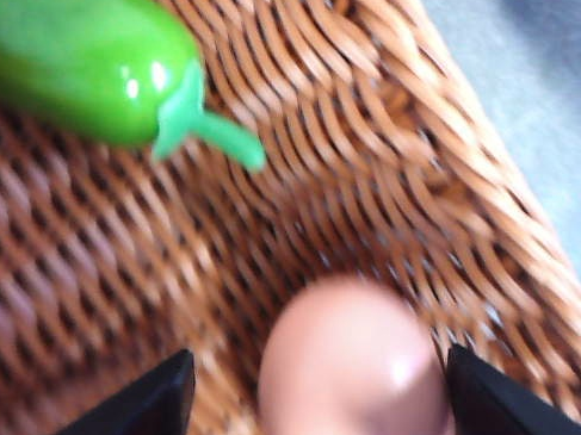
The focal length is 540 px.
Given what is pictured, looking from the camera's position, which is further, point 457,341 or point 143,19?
point 457,341

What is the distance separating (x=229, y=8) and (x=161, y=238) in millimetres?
58

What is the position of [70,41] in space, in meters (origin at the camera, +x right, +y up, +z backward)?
(-0.040, 0.032, -0.103)

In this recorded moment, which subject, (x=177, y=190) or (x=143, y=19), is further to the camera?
(x=177, y=190)

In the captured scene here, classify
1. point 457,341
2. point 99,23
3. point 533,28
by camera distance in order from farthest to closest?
point 533,28 → point 457,341 → point 99,23

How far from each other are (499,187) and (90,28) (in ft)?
0.276

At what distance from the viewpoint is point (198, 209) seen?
143 millimetres

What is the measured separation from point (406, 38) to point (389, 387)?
0.070 metres

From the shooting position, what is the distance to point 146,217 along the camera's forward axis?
0.457 feet

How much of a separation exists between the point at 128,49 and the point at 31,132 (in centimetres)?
4.1

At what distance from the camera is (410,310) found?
0.401ft

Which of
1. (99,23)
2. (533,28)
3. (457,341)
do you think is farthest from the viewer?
(533,28)

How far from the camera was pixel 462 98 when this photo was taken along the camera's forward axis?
10.7 centimetres

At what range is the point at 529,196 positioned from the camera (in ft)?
0.364

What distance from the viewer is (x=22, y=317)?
130mm

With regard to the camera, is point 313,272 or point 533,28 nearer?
point 313,272

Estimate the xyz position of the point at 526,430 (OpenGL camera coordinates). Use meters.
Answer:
(0.038, -0.034, -0.084)

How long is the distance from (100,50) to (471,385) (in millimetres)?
95

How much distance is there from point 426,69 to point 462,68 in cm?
8.7

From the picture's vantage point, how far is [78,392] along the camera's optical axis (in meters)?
0.133

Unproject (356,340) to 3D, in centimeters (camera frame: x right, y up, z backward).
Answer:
(1.4, -2.6, -11.4)

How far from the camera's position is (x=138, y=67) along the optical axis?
4.17 inches

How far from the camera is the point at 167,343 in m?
0.139
